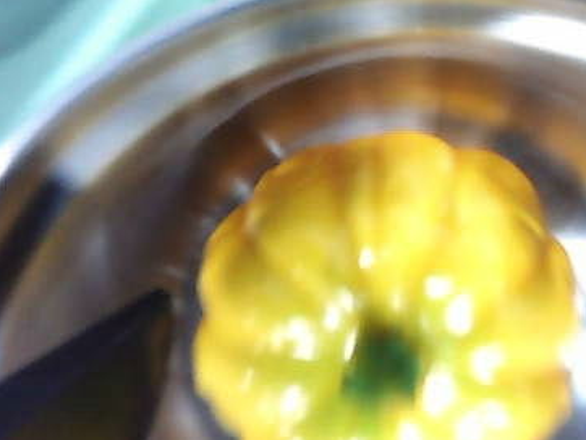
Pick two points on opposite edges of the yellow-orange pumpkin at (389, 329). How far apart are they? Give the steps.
Actual size ~ 7.2 cm
Edge pixels: (198, 329), (578, 329)
Apparent size = 578 - 198 = 380 px
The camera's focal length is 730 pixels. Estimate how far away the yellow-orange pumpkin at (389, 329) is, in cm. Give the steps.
Depth = focal length * actual size / apparent size = 730 * 7.2 / 380 = 13.8 cm
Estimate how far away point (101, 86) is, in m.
0.096
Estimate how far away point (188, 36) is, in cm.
9.7
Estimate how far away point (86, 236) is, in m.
0.113
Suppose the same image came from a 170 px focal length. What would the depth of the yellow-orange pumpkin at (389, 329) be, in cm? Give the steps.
Depth = focal length * actual size / apparent size = 170 * 7.2 / 380 = 3.2 cm
